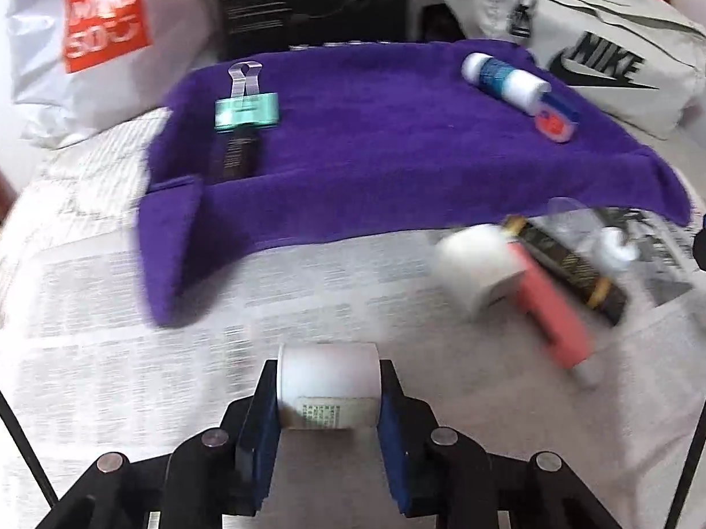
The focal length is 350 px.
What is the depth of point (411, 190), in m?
0.152
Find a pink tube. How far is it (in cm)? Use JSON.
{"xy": [555, 313], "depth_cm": 12.5}
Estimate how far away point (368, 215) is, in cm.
16.0
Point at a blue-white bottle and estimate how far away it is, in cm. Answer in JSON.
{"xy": [503, 81], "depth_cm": 23.9}
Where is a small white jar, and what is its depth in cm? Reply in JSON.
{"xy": [325, 388], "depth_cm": 10.0}
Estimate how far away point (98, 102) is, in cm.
25.8
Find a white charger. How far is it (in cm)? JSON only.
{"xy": [472, 267], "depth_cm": 12.7}
